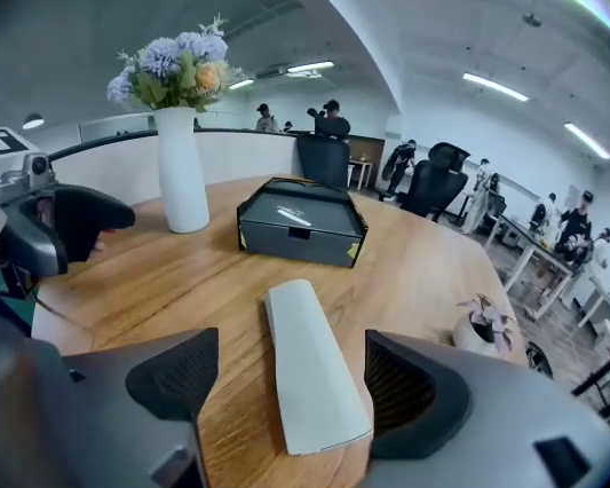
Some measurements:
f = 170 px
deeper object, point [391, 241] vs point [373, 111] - point [373, 111]
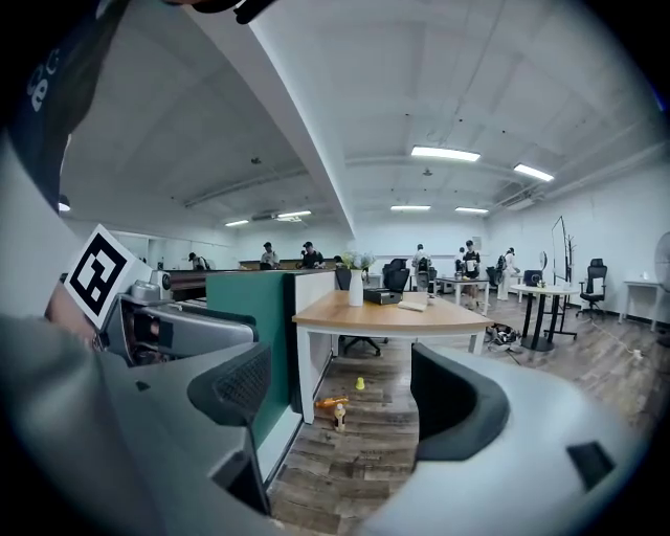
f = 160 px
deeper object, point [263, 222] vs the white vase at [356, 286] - point [263, 222]
